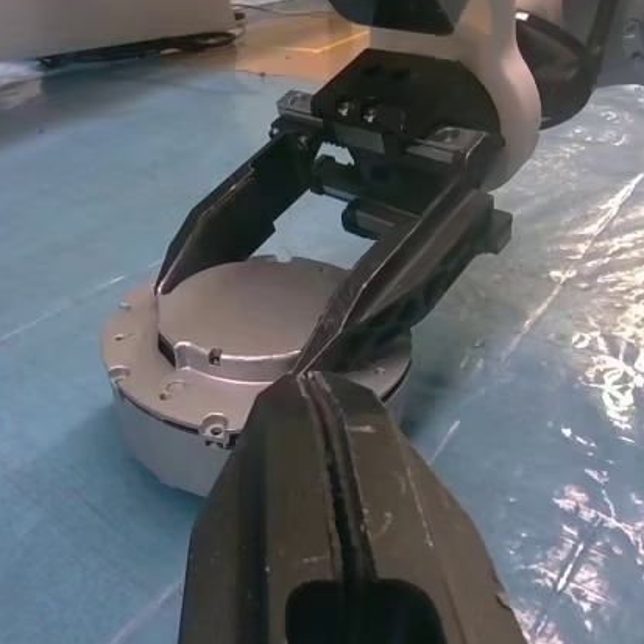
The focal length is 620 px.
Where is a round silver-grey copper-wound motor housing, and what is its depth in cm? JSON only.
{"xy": [192, 353], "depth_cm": 16.8}
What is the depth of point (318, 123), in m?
0.195
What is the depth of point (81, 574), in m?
0.165
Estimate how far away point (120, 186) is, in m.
0.398
